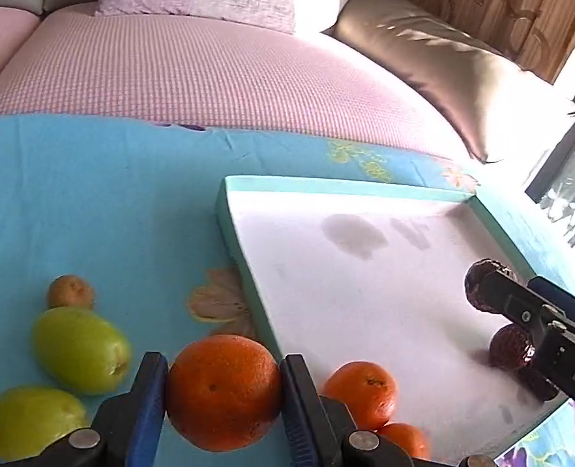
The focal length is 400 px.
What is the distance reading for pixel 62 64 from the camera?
0.399 metres

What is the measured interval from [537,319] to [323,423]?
0.450 ft

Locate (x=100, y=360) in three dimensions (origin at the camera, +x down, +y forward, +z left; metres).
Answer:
(0.056, 0.155, 0.080)

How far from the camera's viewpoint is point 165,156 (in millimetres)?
315

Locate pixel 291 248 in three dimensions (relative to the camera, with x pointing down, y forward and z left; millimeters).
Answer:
(11, 285, -3)

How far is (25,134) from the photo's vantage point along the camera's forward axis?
0.276 meters

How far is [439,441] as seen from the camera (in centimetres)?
21.0

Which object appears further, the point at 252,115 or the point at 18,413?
the point at 252,115

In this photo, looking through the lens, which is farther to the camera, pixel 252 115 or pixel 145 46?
pixel 145 46

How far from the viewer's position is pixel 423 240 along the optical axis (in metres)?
0.357

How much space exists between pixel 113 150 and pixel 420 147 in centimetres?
44.0

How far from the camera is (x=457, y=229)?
1.306 ft

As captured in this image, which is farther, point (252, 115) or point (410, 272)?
point (252, 115)

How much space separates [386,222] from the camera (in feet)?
1.162

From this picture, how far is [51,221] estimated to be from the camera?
0.228 m

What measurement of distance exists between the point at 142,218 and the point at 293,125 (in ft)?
0.874

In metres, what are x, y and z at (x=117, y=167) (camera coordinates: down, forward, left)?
(-0.053, 0.286, 0.129)

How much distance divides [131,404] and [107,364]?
0.285 feet

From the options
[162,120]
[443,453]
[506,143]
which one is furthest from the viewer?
[506,143]

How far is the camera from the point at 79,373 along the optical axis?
149 millimetres

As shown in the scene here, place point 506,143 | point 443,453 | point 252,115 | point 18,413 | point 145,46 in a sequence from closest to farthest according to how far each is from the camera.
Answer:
point 18,413 → point 443,453 → point 252,115 → point 145,46 → point 506,143

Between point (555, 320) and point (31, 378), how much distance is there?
25.0 centimetres

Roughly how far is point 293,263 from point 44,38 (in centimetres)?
52.5
